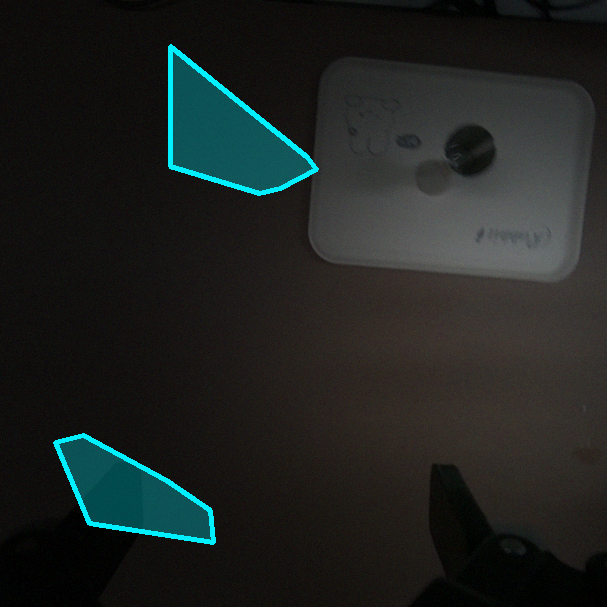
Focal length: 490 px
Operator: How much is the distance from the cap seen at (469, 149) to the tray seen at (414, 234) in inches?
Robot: 5.3
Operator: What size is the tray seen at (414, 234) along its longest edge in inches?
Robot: 12.3
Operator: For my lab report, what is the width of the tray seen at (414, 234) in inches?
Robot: 8.8
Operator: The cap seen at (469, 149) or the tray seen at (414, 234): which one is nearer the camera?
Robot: cap
